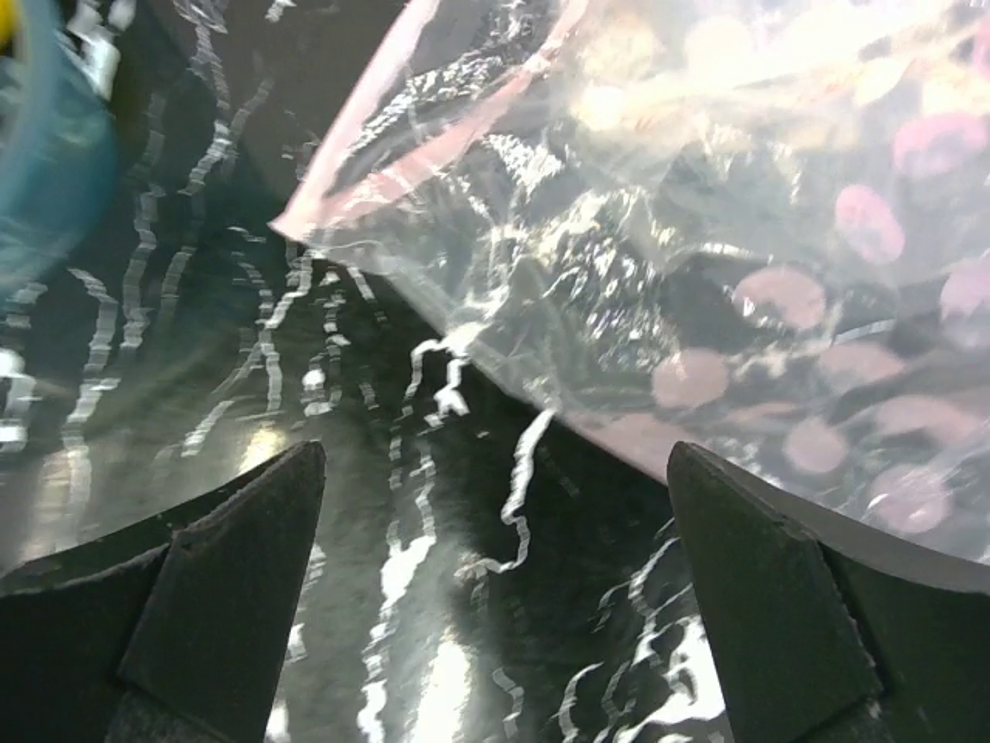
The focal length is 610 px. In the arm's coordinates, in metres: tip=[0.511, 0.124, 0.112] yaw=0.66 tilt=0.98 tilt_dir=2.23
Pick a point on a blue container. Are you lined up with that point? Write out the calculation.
Blue container: at (59, 147)
Where the gripper would land if lowered vertically: (499, 452)
Offset right in the image ~ -0.186 m
Offset up in the image ~ 0.130 m
Image right, in the arm's axes = (cos(yaw), sin(yaw)) = (cos(0.66), sin(0.66)) = (0.790, 0.613)
Image up, in the arm's axes = (-sin(yaw), cos(yaw)) = (-0.613, 0.790)
Move = offset right * image right + offset up * image up = -0.186 * (0.790, 0.613) + 0.130 * (-0.613, 0.790) = (-0.227, -0.011) m
Target = tip + move = (0.511, 0.124) + (-0.227, -0.011) = (0.284, 0.113) m
Distance to move = sqrt((-0.227)**2 + (-0.011)**2) = 0.227 m
Lined up (within 0.02 m)? 0.227 >= 0.02, so no
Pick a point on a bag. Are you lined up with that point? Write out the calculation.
Bag: at (696, 220)
Where the gripper would land if lowered vertically: (499, 452)
Offset right in the image ~ 0.075 m
Offset up in the image ~ 0.086 m
Image right, in the arm's axes = (cos(yaw), sin(yaw)) = (cos(0.66), sin(0.66)) = (0.790, 0.613)
Image up, in the arm's axes = (-sin(yaw), cos(yaw)) = (-0.613, 0.790)
Move = offset right * image right + offset up * image up = 0.075 * (0.790, 0.613) + 0.086 * (-0.613, 0.790) = (0.007, 0.114) m
Target = tip + move = (0.511, 0.124) + (0.007, 0.114) = (0.518, 0.238) m
Distance to move = sqrt(0.007**2 + 0.114**2) = 0.114 m
Lined up (within 0.02 m)? 0.114 >= 0.02, so no
